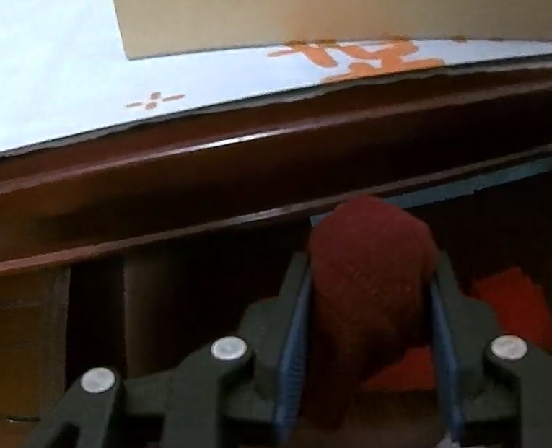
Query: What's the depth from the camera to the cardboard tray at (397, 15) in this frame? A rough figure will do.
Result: 16cm
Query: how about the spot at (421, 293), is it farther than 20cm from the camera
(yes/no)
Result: No
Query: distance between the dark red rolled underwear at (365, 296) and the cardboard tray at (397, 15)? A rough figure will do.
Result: 12cm
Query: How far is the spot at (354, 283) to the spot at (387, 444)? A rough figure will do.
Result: 15cm
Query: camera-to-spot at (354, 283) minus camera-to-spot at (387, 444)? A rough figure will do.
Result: -10cm
